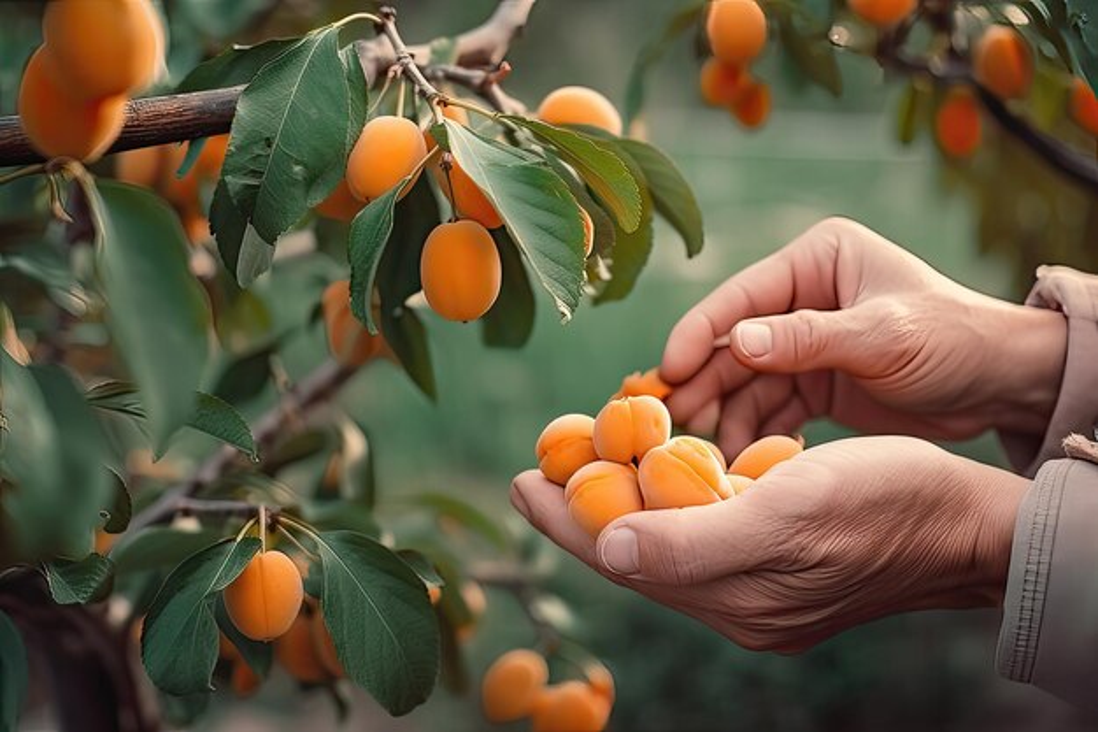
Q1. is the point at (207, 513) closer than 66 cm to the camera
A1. Nope.

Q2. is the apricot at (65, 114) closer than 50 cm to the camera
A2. Nope.

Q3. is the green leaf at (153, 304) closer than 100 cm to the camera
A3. Yep.

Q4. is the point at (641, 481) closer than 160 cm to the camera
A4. Yep.

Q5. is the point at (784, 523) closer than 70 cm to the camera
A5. Nope.

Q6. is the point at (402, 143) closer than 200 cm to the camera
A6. Yep.

